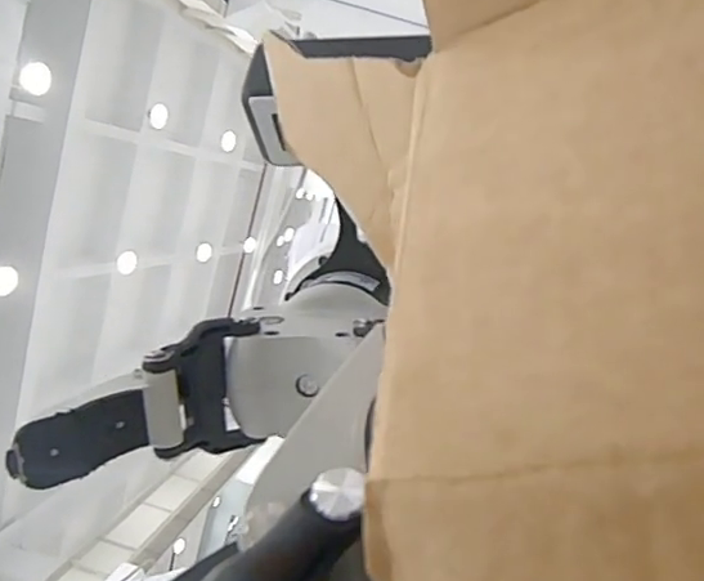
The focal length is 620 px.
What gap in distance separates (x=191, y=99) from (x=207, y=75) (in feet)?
1.09

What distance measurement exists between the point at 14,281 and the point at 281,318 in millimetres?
5603

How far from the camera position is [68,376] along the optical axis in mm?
5890

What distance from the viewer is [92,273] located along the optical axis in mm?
5860

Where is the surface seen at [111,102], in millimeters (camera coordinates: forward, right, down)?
(5670, -2084, -1635)

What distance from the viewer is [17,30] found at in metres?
4.68

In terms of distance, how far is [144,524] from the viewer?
6.28 meters

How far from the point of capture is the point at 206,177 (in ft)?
22.86

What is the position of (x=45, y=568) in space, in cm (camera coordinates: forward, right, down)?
(576.7, -279.5, 252.2)

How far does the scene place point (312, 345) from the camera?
218 millimetres

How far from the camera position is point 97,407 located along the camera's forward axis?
0.19m

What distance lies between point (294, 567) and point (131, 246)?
659.4 centimetres

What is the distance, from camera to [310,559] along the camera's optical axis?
0.08 m

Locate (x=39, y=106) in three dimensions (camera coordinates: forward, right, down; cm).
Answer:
(512.1, -242.5, -143.3)

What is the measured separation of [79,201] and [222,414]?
19.208 ft

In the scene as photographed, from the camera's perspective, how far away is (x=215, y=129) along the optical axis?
683.6 centimetres

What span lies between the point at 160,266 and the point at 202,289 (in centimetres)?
78.6
